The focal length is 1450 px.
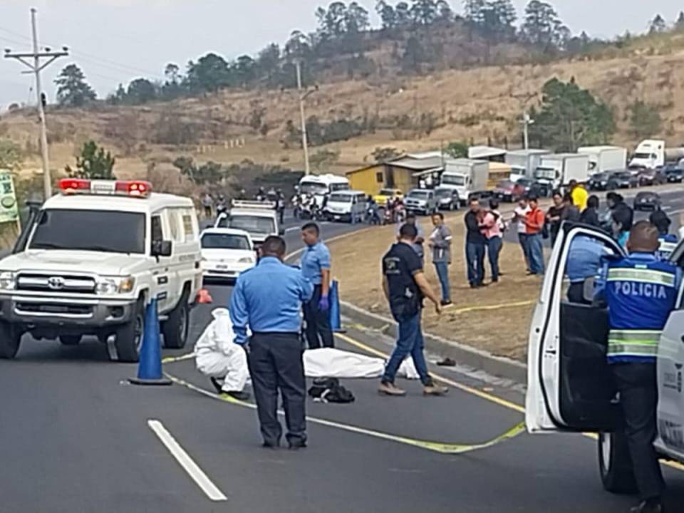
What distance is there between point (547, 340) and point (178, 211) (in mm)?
13236

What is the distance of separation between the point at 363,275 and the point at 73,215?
60.2ft

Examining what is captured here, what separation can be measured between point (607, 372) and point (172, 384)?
8.18 m

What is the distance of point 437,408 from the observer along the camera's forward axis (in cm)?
1454

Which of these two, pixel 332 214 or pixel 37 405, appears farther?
pixel 332 214

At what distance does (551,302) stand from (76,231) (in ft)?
37.8

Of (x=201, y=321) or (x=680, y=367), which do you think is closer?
(x=680, y=367)

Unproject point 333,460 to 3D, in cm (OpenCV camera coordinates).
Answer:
(-6, 158, 1120)

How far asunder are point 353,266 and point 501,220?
12317 mm

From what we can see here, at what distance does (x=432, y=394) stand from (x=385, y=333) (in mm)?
8701

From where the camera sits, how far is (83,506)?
9078mm

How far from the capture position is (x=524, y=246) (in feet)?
95.0

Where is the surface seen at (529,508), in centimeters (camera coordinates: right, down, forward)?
(120, 161, 927)

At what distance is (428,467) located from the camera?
1099 centimetres

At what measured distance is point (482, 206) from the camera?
92.5 feet

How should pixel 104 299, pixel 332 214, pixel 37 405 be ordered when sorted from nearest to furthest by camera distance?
1. pixel 37 405
2. pixel 104 299
3. pixel 332 214

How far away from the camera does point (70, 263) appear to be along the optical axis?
18.3 m

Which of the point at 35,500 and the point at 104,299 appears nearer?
the point at 35,500

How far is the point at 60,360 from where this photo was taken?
18844 mm

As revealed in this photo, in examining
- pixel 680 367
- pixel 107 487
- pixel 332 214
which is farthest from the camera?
pixel 332 214

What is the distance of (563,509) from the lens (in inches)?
363

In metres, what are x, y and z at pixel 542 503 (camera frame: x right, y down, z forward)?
(1.31, 1.61, 9.45)

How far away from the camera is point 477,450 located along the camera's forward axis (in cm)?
1186
